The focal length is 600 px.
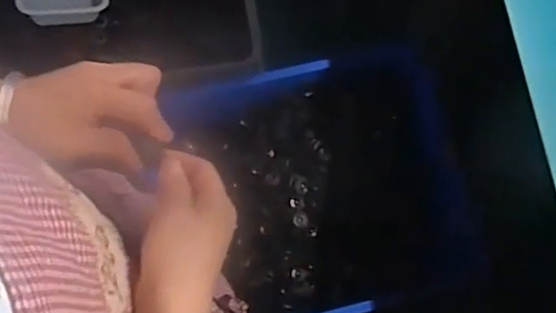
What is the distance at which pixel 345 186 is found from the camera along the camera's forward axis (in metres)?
1.241

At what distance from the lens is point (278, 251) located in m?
1.267

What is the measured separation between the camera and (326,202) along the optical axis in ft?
4.024

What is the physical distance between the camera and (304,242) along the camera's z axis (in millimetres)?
1252

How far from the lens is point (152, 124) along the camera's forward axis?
42.3 centimetres

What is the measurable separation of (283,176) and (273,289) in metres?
0.244

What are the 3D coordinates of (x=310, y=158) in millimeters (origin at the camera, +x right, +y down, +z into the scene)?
(68, 3, 1219)

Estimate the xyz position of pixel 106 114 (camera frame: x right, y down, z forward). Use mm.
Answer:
(-115, -29, 414)

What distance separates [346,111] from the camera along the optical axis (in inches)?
51.08

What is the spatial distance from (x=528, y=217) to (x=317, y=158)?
42.3 cm

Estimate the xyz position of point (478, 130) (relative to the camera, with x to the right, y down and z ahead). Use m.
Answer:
(0.417, -0.055, 1.231)

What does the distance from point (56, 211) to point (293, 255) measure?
3.263 feet

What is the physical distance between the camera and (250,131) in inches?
48.60

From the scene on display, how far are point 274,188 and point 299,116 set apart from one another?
154mm

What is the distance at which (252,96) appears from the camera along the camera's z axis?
1227 mm

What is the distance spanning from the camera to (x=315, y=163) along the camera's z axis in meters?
1.213
